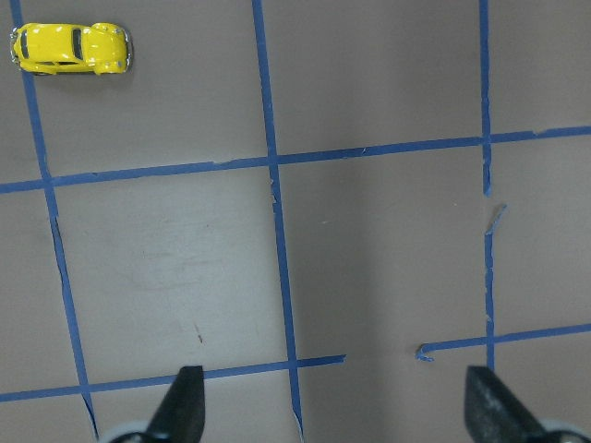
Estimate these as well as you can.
- The car at pixel (43, 48), length end to end, in cm?
- about 11.6cm
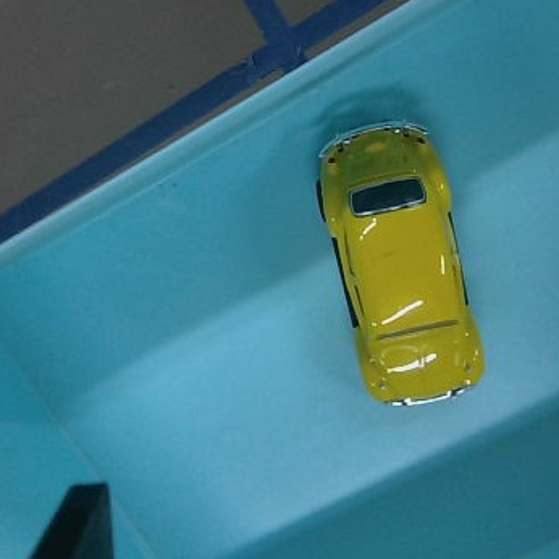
- The glossy yellow beetle car at pixel (382, 188), length end to end, in cm?
- about 10.7cm
